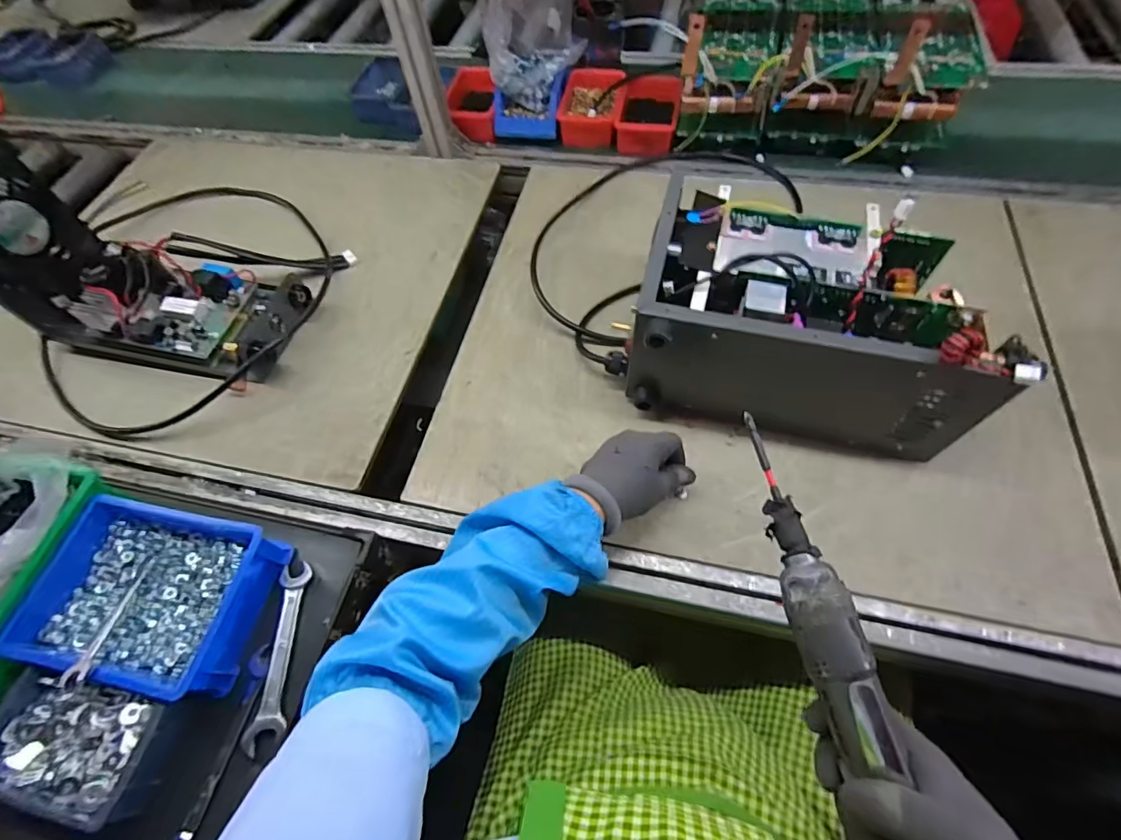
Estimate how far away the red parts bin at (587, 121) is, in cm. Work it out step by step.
Edge pixels: (591, 68), (591, 150)
Physical span ≈ 14.1 cm
Span in pixels = 150 - 68 = 82 px
Focal length ≈ 500 px
Depth = focal length * physical span / span in pixels = 500 * 14.1 / 82 = 86.0 cm
